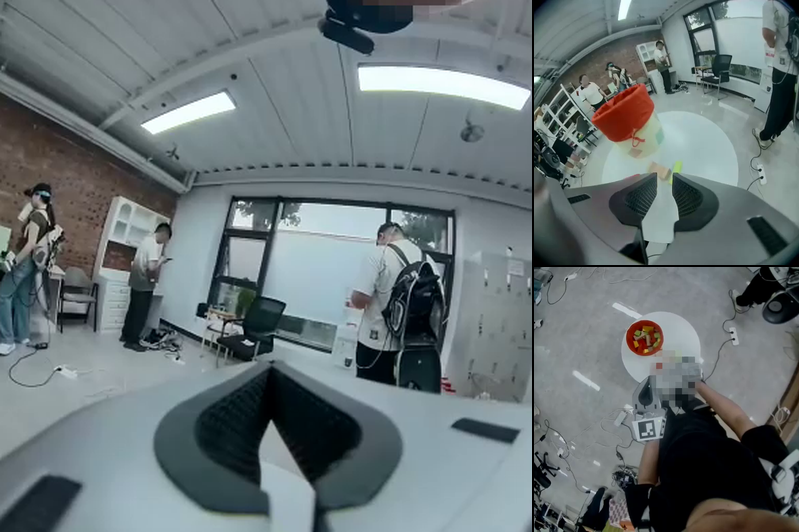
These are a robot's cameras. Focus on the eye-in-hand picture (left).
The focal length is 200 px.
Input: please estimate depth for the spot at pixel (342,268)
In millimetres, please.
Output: 2664 millimetres
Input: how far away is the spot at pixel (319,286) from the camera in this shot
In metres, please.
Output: 2.739 metres
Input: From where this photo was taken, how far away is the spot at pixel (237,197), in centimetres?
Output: 348.1 centimetres
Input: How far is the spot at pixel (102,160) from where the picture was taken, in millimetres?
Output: 2229 millimetres
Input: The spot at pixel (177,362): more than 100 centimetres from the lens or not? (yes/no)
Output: yes
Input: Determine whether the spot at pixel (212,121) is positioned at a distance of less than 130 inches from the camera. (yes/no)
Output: yes
